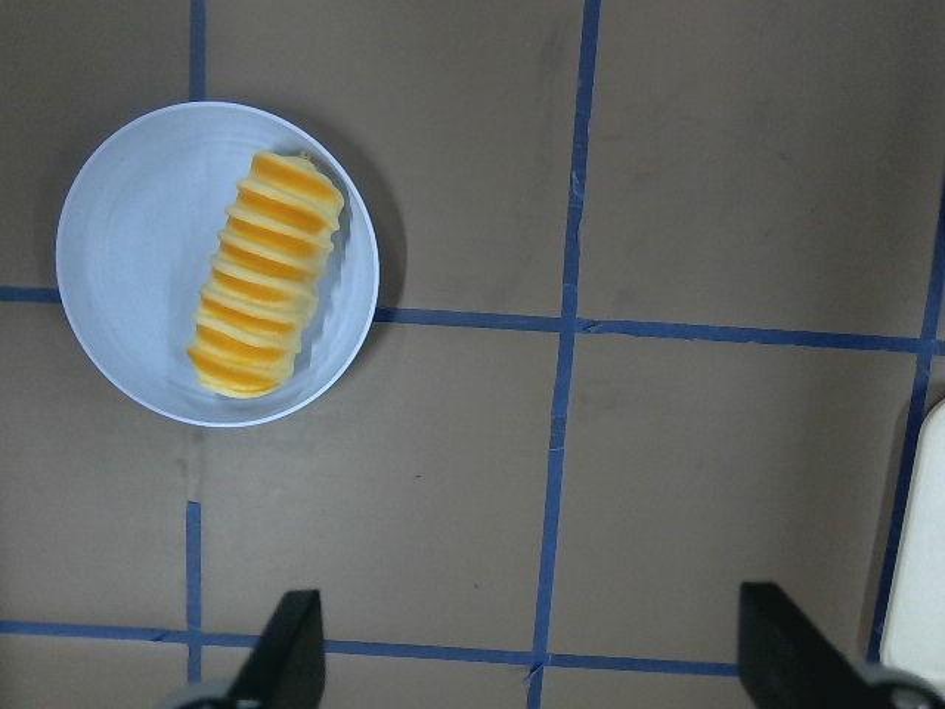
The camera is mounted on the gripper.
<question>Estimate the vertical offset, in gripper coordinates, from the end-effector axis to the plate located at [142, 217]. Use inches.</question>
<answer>It's 4.5 inches up.</answer>
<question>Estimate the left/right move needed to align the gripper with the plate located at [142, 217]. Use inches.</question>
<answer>It comes to 9.0 inches left.</answer>
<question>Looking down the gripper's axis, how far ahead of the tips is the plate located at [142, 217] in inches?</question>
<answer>11.7 inches forward.</answer>
